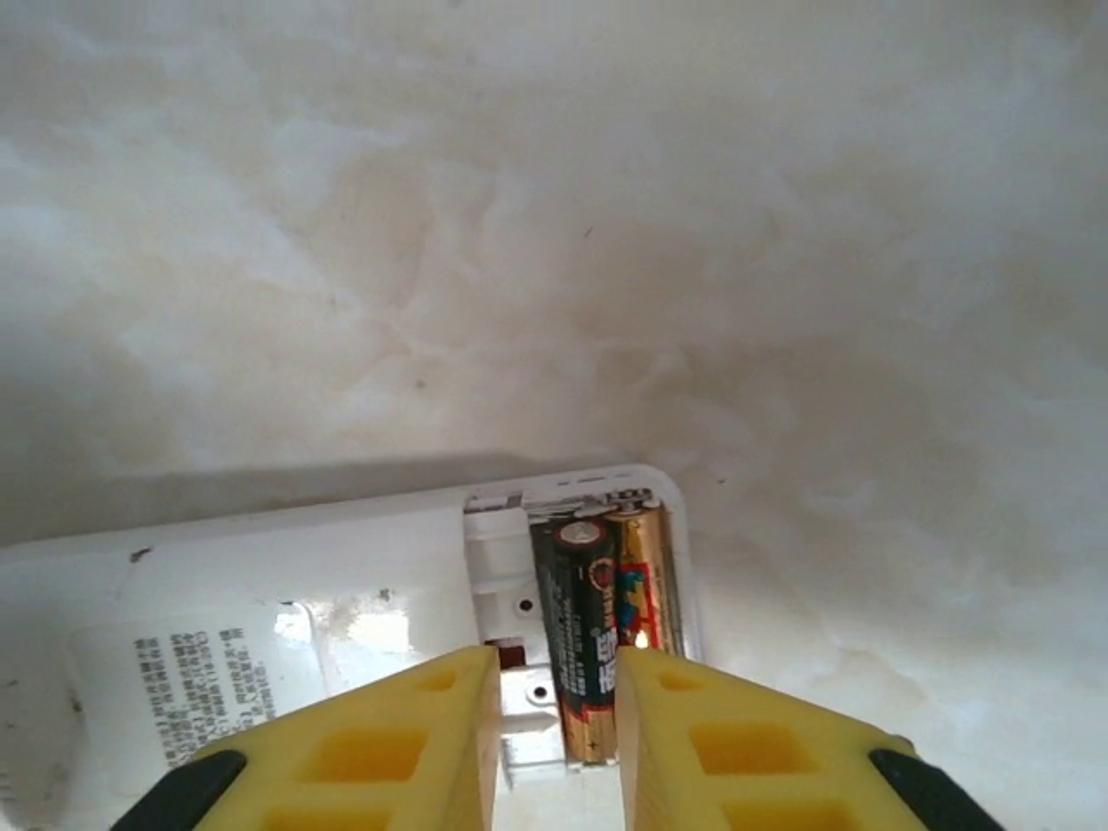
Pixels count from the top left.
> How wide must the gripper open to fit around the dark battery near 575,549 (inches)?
0.4 in.
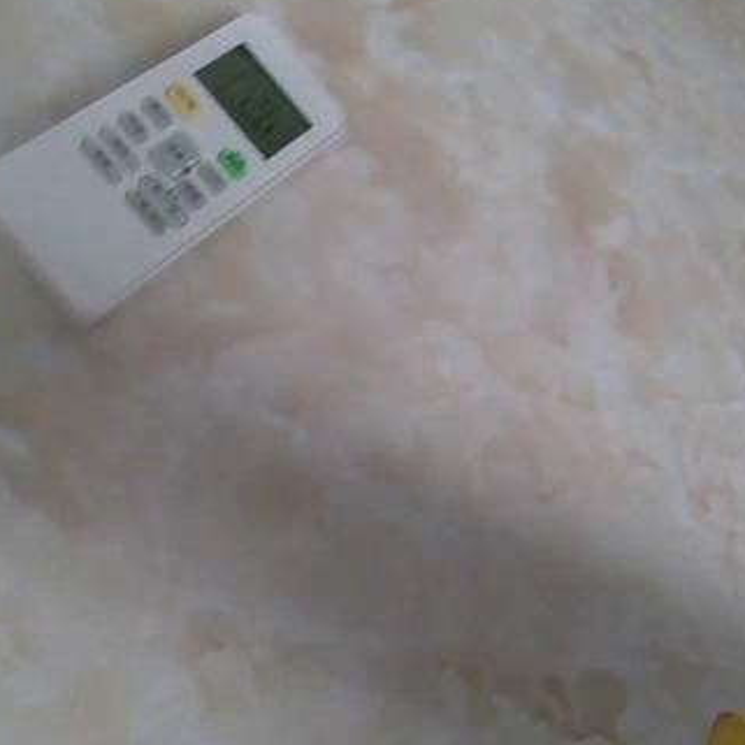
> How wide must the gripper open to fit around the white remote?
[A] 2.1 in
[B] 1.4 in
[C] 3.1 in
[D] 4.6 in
[A] 2.1 in
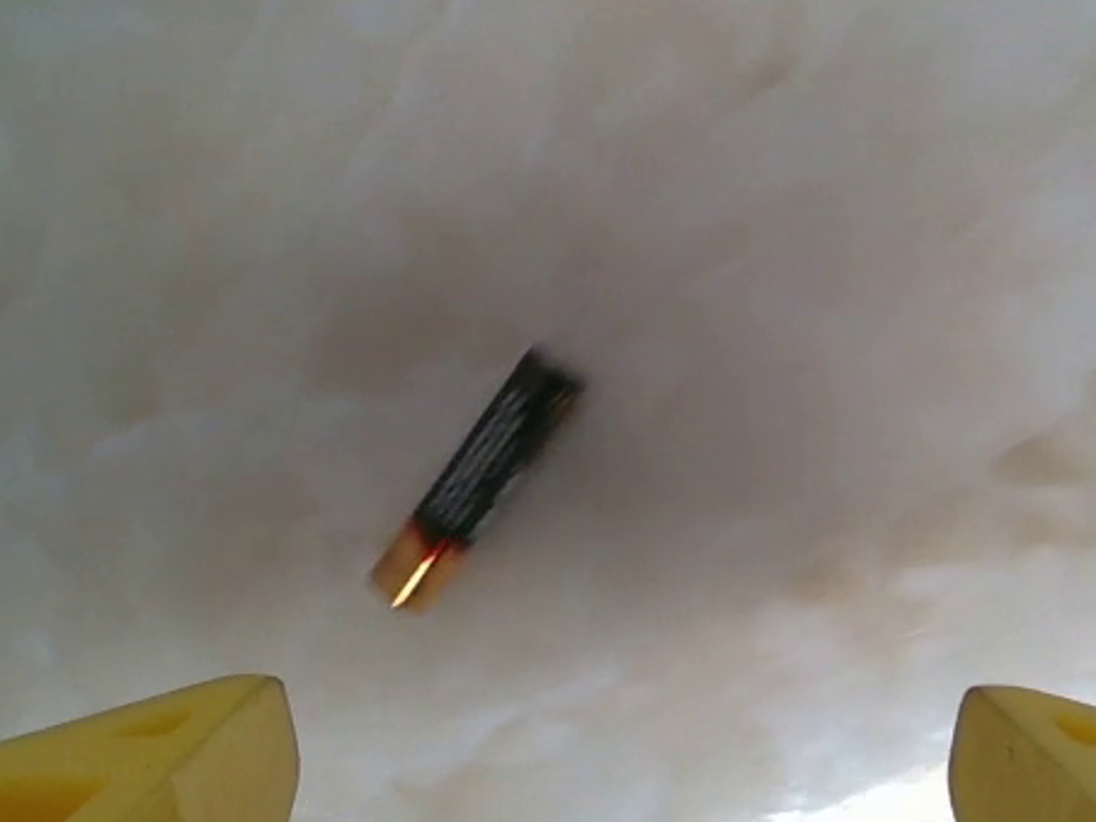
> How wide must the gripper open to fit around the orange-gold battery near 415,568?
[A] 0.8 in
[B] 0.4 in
[B] 0.4 in
